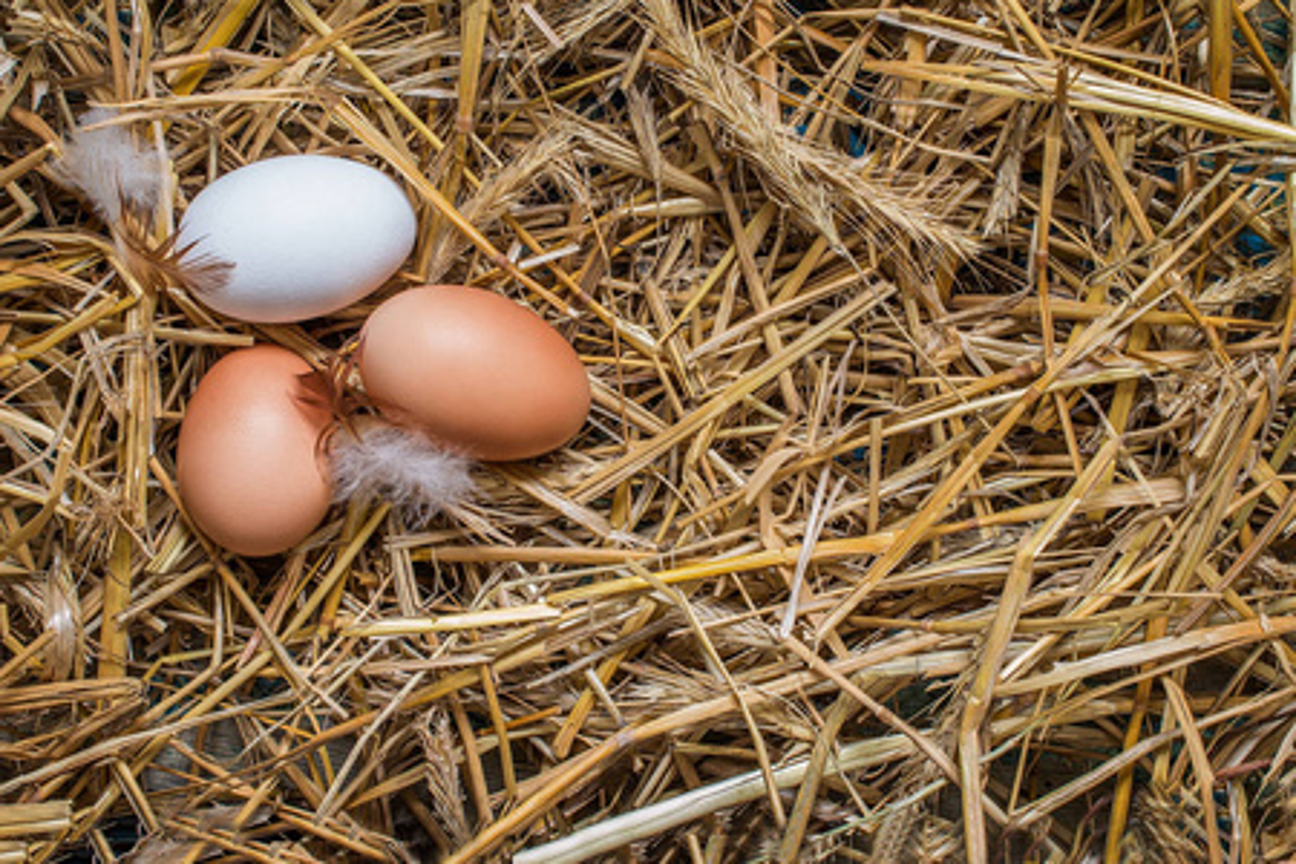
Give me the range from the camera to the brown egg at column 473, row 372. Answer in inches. 14.5 inches
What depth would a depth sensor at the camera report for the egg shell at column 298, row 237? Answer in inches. 14.4 inches
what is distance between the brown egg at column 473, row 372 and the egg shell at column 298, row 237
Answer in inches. 2.0 inches
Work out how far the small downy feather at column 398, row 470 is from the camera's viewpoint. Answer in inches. 14.8 inches
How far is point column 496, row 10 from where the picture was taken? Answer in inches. 15.2 inches
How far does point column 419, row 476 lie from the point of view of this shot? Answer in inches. 14.8 inches
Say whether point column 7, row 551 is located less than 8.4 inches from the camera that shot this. no
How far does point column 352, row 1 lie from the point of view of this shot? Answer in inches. 15.2 inches
